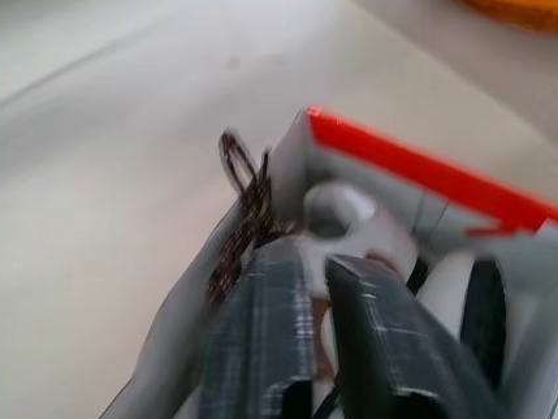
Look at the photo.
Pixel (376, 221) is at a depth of 211 millimetres.
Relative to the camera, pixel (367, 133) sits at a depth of 217 millimetres.
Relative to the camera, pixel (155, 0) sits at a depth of 411 millimetres.
